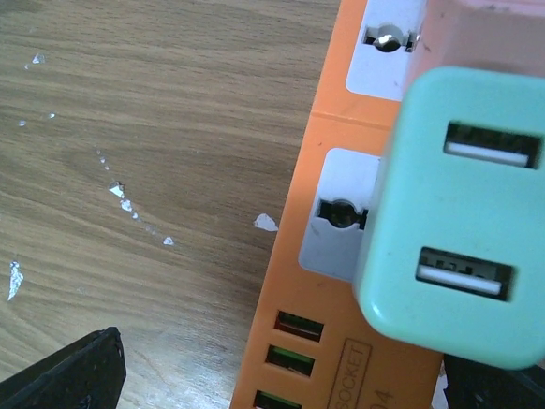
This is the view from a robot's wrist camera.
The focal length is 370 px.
To push the mint USB charger off the farther of the photo's left and right edges, which side of it do I poke, right or left? Return JSON.
Answer: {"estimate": "right"}
Would the orange power strip need a longer hook than the pink plug to pull it in to the camera? Return JSON.
Answer: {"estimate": "yes"}
Seen from the camera, does reaching the orange power strip from its left put the hand between the pink plug and the orange power strip? Return JSON.
Answer: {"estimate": "no"}
Suppose the mint USB charger leans over sideways onto the orange power strip. Which side of the mint USB charger should be propped, right or left, camera's view? Return JSON.
Answer: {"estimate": "left"}
Would the mint USB charger need a longer hook than the orange power strip to pull it in to the camera? Return JSON.
Answer: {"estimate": "no"}
From the camera's own point of view, is the pink plug toward its right or left? Return JSON.
Answer: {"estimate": "right"}
